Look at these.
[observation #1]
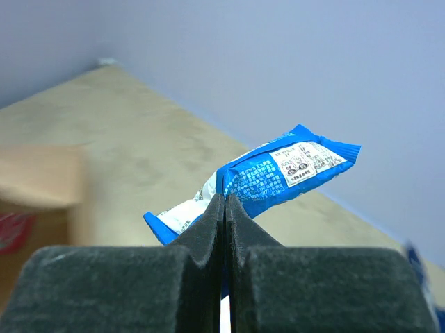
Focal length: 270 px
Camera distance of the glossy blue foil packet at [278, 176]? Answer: 15.3 cm.
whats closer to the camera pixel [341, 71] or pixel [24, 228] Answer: Pixel [24, 228].
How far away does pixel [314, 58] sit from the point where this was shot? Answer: 56.1 cm.
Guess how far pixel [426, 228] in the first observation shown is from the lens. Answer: 65.7 cm.
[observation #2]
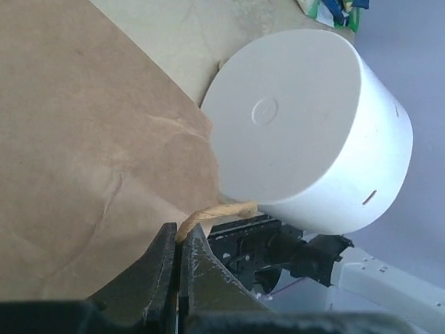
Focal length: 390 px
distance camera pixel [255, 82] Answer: 49.7 cm.
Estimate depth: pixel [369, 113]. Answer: 41.5 cm.
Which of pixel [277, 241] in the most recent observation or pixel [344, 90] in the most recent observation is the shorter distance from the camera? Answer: Pixel [344, 90] in the most recent observation.
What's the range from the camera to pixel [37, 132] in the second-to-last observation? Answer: 60.8 cm.
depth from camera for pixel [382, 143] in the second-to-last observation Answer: 59.2 cm.
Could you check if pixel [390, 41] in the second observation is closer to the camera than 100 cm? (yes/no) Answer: Yes.
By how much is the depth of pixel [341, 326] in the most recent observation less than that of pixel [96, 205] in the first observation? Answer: 50.7 cm.
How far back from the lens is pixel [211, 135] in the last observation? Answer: 52.0 cm.
